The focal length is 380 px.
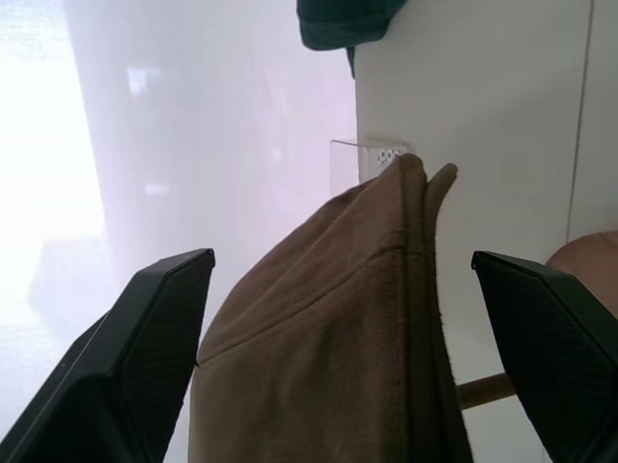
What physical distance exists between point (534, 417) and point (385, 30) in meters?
0.51

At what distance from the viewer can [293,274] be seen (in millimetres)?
139

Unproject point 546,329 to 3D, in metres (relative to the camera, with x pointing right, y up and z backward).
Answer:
(0.046, -0.019, -0.073)

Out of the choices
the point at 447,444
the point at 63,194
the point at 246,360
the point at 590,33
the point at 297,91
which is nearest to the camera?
the point at 447,444

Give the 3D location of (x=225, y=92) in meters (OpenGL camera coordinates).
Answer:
(-0.138, 0.238, -0.633)

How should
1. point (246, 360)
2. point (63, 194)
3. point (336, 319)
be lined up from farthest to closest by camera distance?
point (63, 194) → point (246, 360) → point (336, 319)

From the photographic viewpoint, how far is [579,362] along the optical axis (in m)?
0.07

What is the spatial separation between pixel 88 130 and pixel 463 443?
0.64 m

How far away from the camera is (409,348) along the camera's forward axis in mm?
79

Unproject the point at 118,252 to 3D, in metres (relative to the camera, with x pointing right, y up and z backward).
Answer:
(-0.313, -0.030, -0.625)

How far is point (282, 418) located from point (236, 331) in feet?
0.14

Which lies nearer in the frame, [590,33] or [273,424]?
[273,424]

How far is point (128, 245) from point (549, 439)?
65.3cm

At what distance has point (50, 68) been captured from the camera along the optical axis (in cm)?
52.5

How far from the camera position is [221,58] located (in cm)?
60.3

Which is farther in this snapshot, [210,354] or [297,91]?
[297,91]

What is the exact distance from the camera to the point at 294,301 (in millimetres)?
122

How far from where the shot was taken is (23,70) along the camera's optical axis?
20.34 inches

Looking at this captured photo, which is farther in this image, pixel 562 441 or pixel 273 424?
pixel 273 424

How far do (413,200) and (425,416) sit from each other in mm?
51

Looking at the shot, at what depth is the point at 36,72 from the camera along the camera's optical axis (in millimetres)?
520

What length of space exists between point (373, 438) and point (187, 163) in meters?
0.62

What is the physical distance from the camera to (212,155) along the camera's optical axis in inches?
25.51
